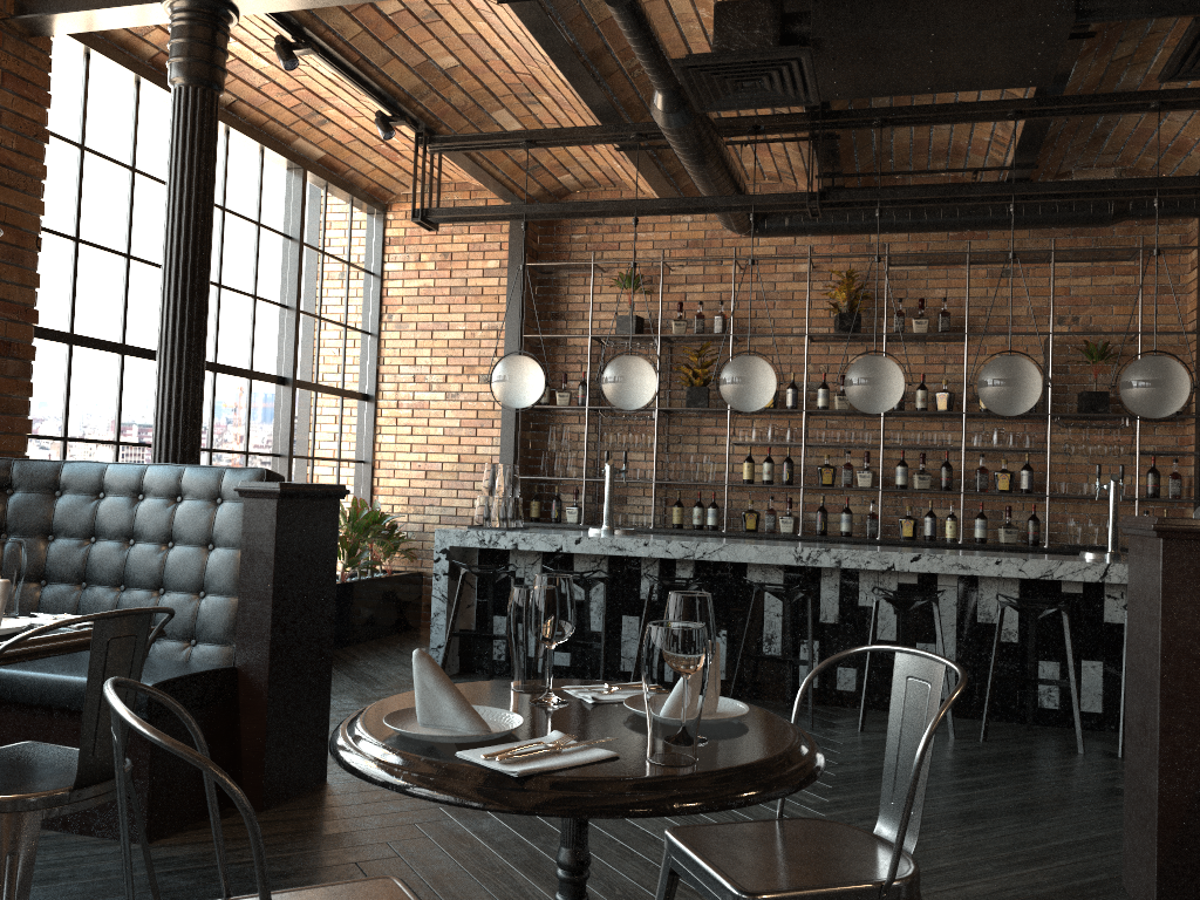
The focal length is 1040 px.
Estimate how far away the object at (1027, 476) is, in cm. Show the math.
Edge pixels: (1027, 454), (1027, 493)
Physical span ~ 28.3 cm
Span in pixels = 493 - 454 = 39 px
Distance = focal length * physical span / span in pixels = 1040 * 28.3 / 39 = 754.7 cm
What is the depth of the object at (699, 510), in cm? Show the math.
Edge pixels: (699, 492), (699, 529)
Physical span ~ 29.5 cm
Span in pixels = 529 - 492 = 37 px
Distance = focal length * physical span / span in pixels = 1040 * 29.5 / 37 = 829.2 cm
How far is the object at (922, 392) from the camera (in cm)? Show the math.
Edge pixels: (922, 374), (921, 411)
Physical span ~ 28.0 cm
Span in pixels = sqrt((922 - 921)**2 + (411 - 374)**2) = 37 px
Distance = focal length * physical span / span in pixels = 1040 * 28.0 / 37 = 787.0 cm
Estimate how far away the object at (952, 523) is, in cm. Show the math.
Edge pixels: (951, 504), (952, 543)
Physical span ~ 28.4 cm
Span in pixels = sqrt((952 - 951)**2 + (543 - 504)**2) = 39 px
Distance = focal length * physical span / span in pixels = 1040 * 28.4 / 39 = 757.3 cm
